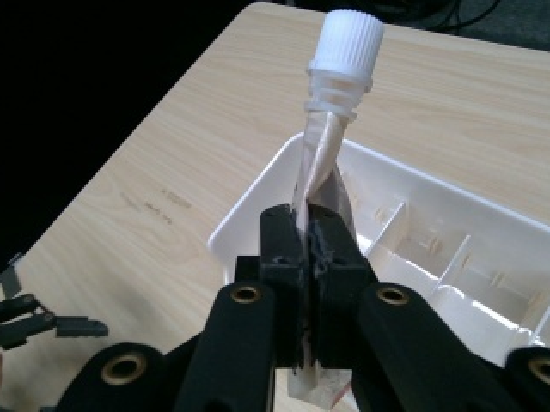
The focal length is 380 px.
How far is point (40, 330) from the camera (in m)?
0.290
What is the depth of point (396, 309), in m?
0.064
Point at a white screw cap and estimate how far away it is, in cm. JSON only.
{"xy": [351, 33], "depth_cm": 8.6}
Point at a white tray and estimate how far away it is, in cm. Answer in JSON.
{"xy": [521, 285], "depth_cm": 25.5}
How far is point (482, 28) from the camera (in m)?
1.238
